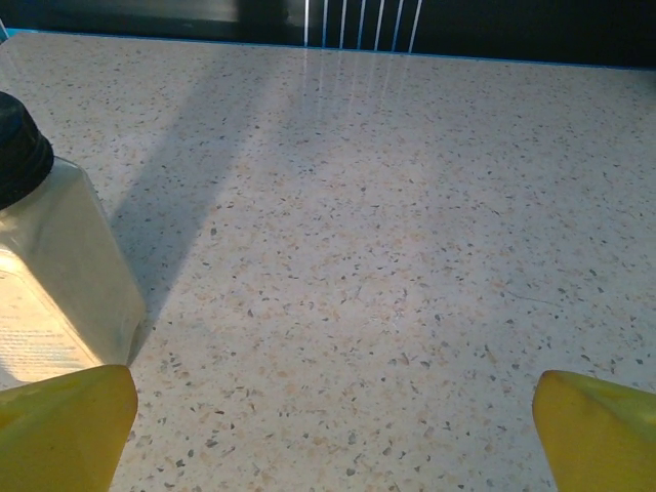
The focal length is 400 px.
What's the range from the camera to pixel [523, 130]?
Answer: 314 millimetres
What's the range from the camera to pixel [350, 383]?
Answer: 169 millimetres
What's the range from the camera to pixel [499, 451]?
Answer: 155 millimetres
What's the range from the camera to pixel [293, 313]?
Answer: 190 millimetres
